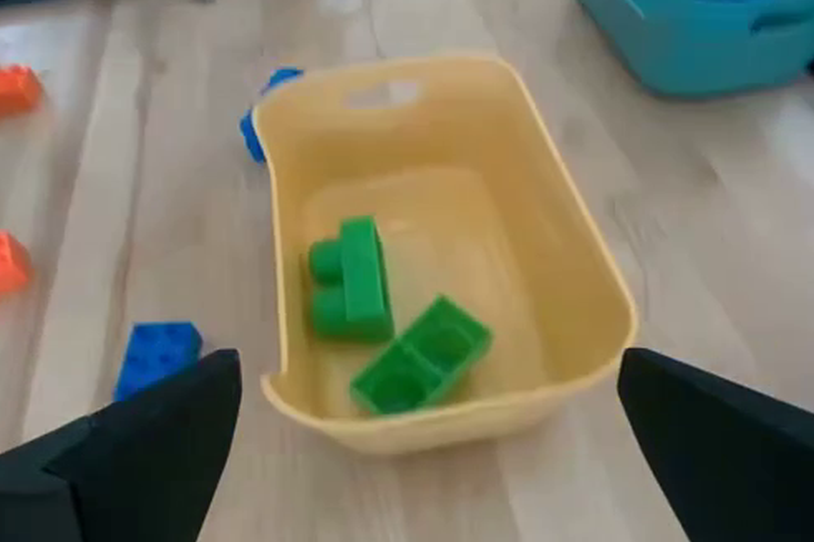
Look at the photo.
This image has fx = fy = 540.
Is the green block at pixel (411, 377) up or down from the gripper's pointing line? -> down
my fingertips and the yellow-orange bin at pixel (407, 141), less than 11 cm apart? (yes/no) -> No
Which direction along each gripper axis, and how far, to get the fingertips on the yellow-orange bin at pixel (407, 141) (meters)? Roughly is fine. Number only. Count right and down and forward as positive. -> [0.01, -0.02, 0.23]
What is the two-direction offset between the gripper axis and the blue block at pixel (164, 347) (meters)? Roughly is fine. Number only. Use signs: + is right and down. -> [-0.12, 0.07]
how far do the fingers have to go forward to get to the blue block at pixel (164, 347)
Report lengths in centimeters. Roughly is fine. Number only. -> 14
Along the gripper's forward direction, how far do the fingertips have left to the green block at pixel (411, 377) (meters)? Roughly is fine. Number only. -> 0.12
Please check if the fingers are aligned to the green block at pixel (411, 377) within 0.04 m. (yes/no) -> No
